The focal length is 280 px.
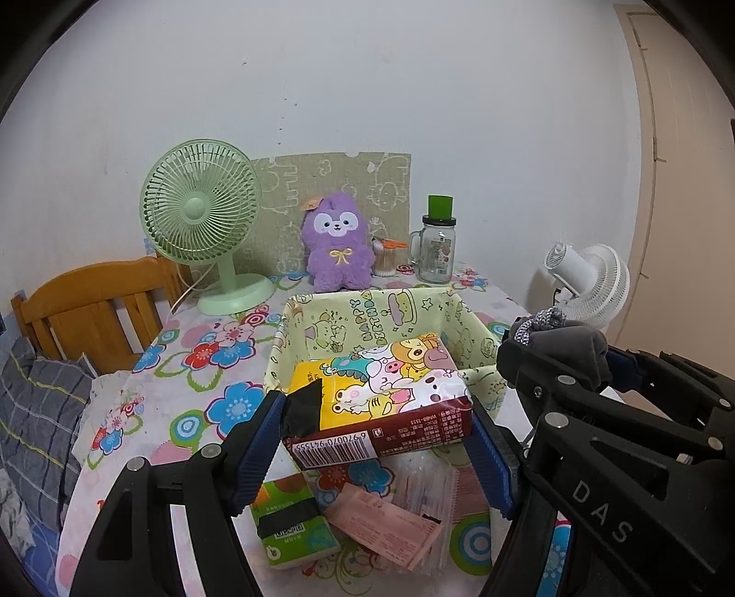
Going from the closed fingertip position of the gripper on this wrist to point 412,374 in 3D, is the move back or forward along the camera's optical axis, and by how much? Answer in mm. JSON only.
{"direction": "back", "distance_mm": 24}

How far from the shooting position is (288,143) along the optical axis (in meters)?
0.519

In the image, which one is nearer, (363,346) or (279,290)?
(363,346)

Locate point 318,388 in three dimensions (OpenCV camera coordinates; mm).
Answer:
(-21, 28, 113)

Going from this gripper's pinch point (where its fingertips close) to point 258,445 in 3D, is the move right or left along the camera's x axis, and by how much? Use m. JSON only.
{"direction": "left", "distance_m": 0.036}

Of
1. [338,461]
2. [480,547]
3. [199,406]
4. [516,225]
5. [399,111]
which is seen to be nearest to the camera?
[338,461]

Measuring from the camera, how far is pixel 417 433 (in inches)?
3.65

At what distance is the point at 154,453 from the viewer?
21.7 centimetres

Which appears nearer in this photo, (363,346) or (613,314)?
(363,346)

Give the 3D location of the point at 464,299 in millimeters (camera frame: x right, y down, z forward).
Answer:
(184, -42, 530)

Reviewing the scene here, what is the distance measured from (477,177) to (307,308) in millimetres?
598

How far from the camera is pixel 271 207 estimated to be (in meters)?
0.583

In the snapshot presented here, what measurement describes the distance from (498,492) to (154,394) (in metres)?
0.407

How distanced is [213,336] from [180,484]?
422 mm

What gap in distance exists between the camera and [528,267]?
79.7 centimetres

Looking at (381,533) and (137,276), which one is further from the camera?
(137,276)

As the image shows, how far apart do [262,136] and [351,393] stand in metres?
0.628

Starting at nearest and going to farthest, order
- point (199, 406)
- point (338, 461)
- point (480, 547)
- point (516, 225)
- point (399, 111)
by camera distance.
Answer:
point (338, 461) → point (480, 547) → point (199, 406) → point (399, 111) → point (516, 225)

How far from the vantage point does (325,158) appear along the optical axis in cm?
55.4

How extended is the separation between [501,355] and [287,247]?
606 mm

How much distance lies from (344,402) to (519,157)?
2.722 ft

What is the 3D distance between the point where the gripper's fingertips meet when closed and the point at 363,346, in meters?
0.215

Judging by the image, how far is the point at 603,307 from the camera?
22.38 inches

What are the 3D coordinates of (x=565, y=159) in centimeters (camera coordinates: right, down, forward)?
(62.2, -51.6, 62.9)

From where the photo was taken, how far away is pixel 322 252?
53.9cm

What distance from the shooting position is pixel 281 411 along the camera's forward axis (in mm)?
107

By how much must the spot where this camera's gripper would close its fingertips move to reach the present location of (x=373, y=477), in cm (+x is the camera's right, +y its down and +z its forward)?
(0.3, 10.4, 9.3)
